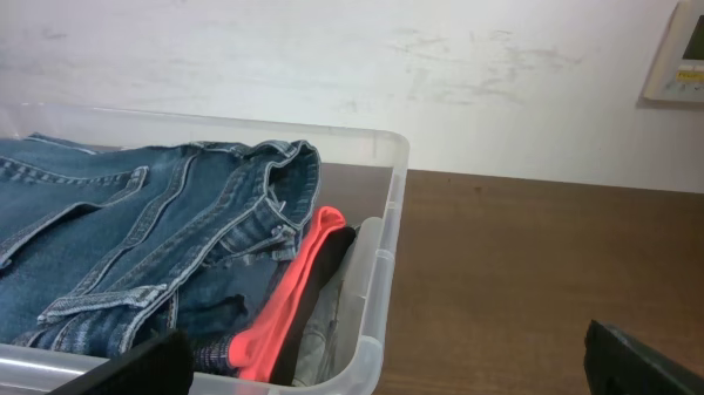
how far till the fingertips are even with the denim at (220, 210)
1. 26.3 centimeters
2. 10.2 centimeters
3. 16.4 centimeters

3

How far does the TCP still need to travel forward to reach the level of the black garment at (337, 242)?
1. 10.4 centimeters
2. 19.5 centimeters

2

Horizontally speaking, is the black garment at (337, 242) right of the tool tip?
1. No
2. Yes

1

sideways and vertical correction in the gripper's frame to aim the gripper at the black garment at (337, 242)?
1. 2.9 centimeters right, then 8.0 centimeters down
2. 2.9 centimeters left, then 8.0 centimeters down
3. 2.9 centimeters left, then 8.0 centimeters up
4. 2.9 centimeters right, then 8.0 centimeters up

2

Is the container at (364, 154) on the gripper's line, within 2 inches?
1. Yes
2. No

1

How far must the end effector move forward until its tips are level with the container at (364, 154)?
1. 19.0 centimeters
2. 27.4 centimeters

2

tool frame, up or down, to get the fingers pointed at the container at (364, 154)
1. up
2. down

2

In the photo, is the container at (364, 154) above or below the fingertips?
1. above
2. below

1

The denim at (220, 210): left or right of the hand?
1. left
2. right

1

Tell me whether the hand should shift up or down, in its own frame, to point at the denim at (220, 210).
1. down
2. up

1

